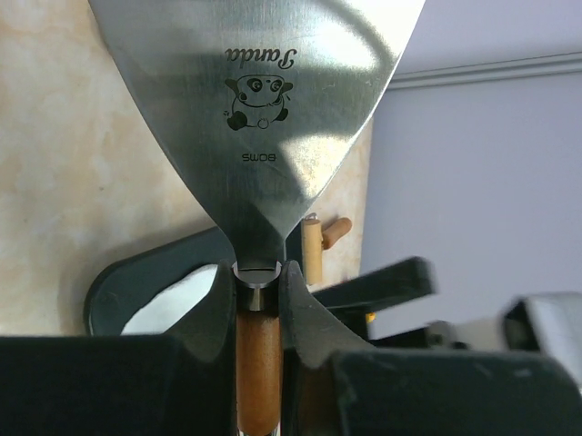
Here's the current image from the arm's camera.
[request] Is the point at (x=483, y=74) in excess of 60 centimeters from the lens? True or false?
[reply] true
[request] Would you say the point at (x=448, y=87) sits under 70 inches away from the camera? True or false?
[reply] true
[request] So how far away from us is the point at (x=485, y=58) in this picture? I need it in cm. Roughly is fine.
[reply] approximately 79 centimeters
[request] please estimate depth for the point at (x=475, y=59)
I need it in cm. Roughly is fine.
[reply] approximately 80 centimeters
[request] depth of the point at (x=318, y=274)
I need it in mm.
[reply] approximately 599 millimeters
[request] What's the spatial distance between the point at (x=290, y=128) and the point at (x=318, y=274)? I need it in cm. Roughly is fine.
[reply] approximately 50 centimeters
